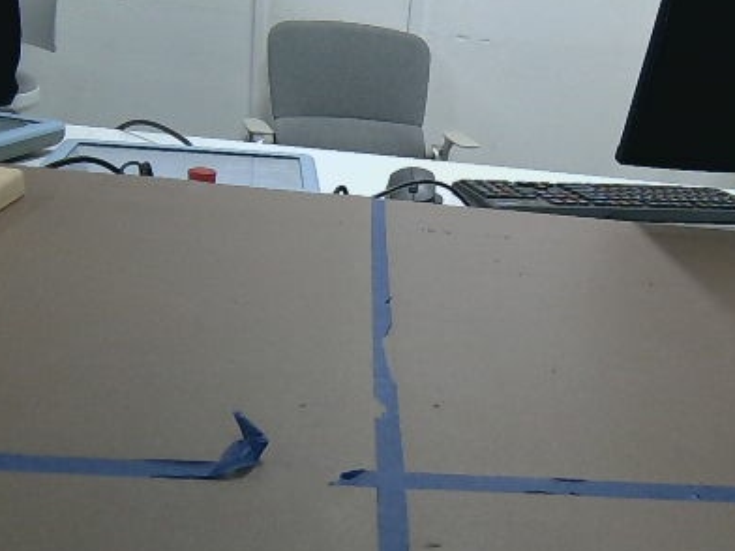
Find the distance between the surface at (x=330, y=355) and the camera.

approx. 15.8 in

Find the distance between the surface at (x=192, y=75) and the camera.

approx. 98.6 in

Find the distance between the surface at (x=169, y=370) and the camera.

approx. 14.8 in

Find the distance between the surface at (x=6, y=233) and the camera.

approx. 20.5 in

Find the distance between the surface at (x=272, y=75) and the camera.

approx. 90.7 in

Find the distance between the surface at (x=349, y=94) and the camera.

approx. 92.7 in

